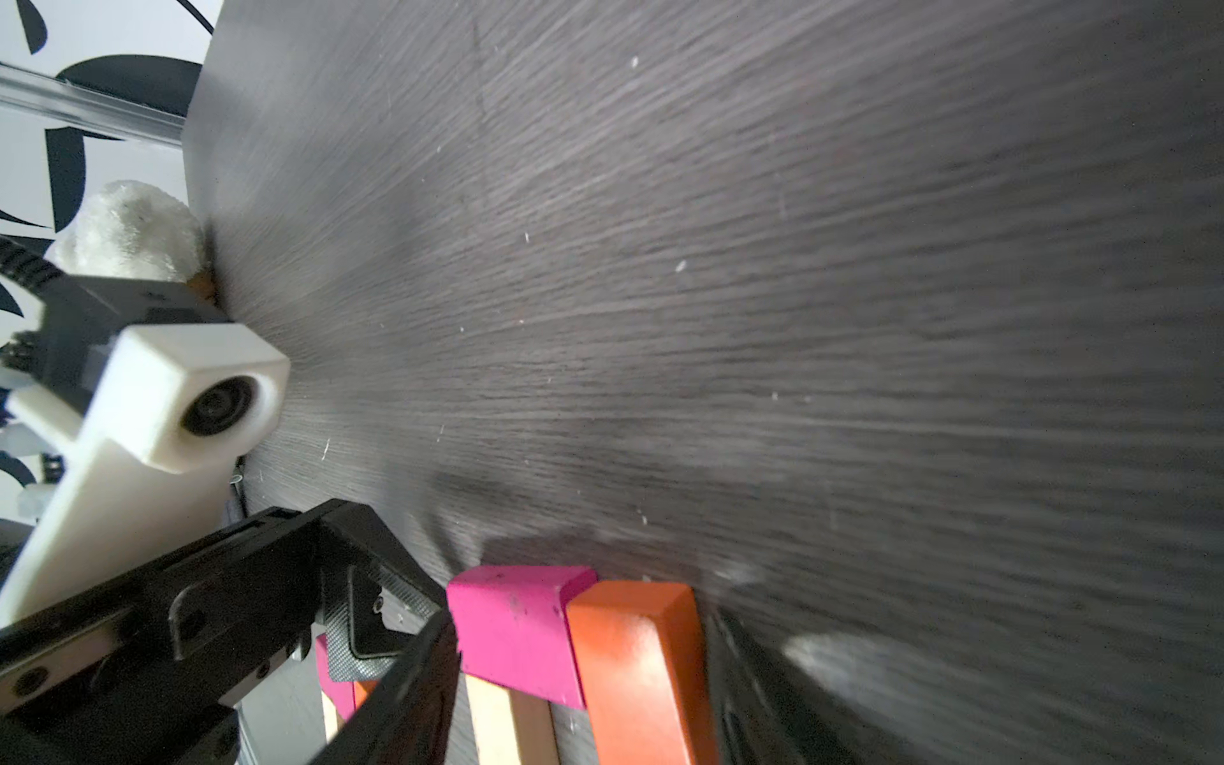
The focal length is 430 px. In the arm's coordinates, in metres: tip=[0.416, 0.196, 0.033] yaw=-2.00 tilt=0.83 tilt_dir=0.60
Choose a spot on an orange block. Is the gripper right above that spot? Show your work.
Orange block: at (635, 661)
Going straight down, the gripper lands at: (604, 622)
Error right in the picture ≈ 0.010 m
Error up in the picture ≈ -0.004 m
Picture right, in the arm's axes = (cos(yaw), sin(yaw)) = (cos(-2.00), sin(-2.00)) = (-0.416, -0.909)
Picture up, in the arm's axes = (-sin(yaw), cos(yaw)) = (0.909, -0.416)
Move = error right · picture right + error up · picture up = 0.010 · (-0.416, -0.909) + (-0.004) · (0.909, -0.416) = (-0.008, -0.007) m
New position = tip + move = (0.416, 0.196) + (-0.008, -0.007) = (0.408, 0.189) m
Length of the move = √((-0.008)² + (-0.007)²) = 0.011 m
Lined up (within 0.02 m)? 0.011 < 0.02, so yes
